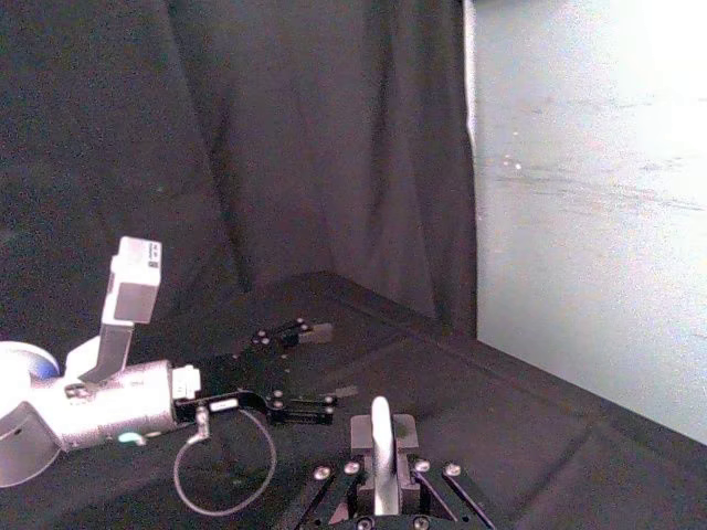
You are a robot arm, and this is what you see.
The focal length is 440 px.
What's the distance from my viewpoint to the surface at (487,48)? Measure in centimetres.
Approx. 78.4 centimetres.
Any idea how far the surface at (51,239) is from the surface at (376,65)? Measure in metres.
Approx. 0.614 metres.
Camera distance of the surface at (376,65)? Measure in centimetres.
Approx. 78.9 centimetres.
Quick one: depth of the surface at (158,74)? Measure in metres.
Approx. 0.658 metres.
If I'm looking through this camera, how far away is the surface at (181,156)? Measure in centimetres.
Approx. 71.5 centimetres.
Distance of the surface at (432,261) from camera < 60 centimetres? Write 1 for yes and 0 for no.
0
